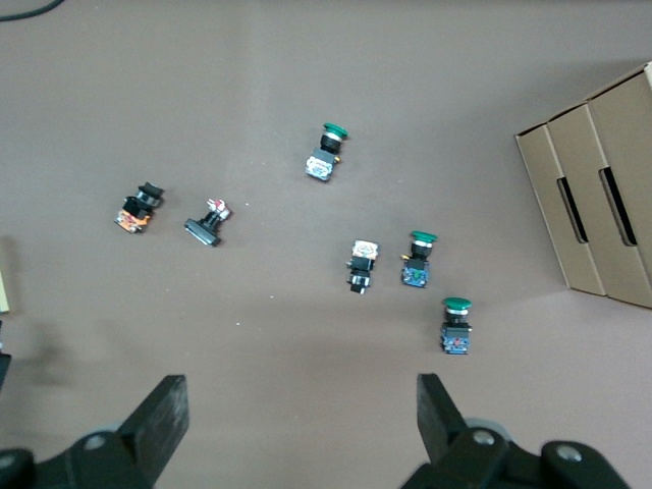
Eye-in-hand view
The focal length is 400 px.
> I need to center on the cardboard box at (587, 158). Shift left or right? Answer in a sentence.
To bring the tool in line with the cardboard box at (587, 158), nudge it right.
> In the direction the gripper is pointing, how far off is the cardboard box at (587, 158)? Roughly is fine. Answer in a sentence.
Projected onto the approach axis, the distance from the fingertips to the cardboard box at (587, 158) comes to 28 cm.
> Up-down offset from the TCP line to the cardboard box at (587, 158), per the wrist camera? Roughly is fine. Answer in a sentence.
Measured in the wrist cam image, the cardboard box at (587, 158)'s vertical distance from the end effector's aim line is 12 cm up.
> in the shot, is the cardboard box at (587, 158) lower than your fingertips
No.
